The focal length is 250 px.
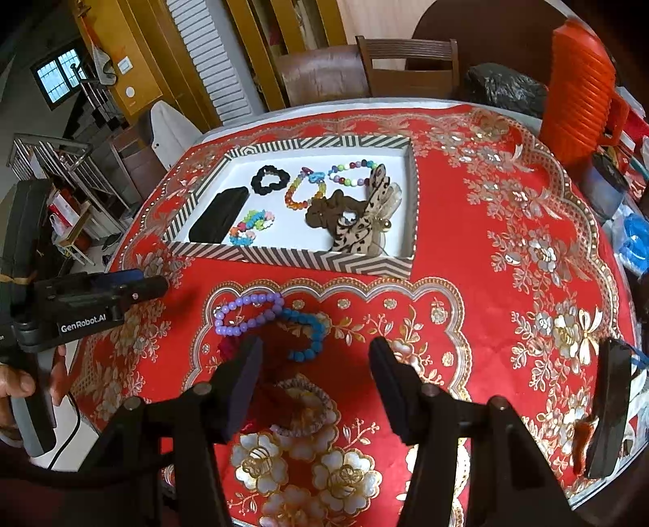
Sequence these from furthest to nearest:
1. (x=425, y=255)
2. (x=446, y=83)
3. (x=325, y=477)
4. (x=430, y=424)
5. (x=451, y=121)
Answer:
(x=446, y=83) → (x=451, y=121) → (x=425, y=255) → (x=325, y=477) → (x=430, y=424)

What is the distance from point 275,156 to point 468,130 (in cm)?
39.3

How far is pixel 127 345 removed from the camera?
27.1 centimetres

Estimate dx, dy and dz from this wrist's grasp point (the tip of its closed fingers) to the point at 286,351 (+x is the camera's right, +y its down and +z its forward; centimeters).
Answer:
(-2.6, 3.2, 9.3)

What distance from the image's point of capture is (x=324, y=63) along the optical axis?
726 millimetres

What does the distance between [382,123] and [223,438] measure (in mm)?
537

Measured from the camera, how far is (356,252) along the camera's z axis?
23.1cm

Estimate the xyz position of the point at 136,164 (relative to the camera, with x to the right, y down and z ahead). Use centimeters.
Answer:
(-86.3, -55.2, 89.3)

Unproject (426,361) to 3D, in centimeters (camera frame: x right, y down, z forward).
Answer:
(9.8, 7.3, 18.9)

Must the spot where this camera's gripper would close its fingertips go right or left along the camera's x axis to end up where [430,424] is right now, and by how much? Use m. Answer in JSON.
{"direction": "right", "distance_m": 0.035}

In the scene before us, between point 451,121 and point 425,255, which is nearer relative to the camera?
point 425,255

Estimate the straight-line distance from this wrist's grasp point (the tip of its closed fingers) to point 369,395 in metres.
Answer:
0.096

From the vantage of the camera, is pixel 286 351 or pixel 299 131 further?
pixel 299 131

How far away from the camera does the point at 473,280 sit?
216 mm

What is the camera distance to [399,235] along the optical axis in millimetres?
263

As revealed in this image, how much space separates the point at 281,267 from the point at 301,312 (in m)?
0.062

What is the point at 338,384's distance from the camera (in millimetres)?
198

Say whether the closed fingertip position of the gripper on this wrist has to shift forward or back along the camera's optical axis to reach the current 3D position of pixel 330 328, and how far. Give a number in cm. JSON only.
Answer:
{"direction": "forward", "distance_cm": 9.8}

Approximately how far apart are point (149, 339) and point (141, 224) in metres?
0.295

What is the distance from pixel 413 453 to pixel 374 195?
0.260 meters

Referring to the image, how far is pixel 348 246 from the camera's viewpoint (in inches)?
9.07

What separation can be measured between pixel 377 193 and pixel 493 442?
26.0 cm

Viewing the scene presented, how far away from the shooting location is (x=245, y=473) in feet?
0.544

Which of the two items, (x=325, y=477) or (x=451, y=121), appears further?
(x=451, y=121)

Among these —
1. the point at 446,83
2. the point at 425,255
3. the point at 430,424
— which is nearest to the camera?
the point at 430,424

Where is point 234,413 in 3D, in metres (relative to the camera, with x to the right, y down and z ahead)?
(-0.028, 0.048, 0.075)

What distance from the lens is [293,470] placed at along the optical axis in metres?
0.163
